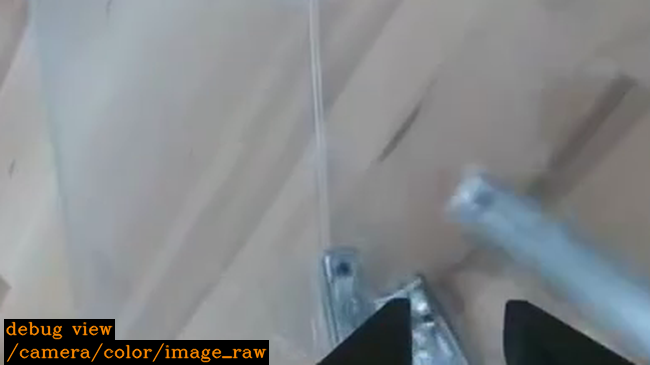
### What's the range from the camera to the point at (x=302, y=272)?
17.4 cm

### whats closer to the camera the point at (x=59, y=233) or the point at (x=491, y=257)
the point at (x=491, y=257)

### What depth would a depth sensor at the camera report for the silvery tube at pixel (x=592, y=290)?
13.5 cm

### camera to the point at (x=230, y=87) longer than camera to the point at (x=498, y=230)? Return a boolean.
true

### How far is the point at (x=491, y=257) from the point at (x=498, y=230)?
0.8 cm

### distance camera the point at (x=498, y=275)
14.6 cm

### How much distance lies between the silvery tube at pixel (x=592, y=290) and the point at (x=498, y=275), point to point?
2.6 cm

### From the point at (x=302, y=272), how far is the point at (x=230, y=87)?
6.2 cm

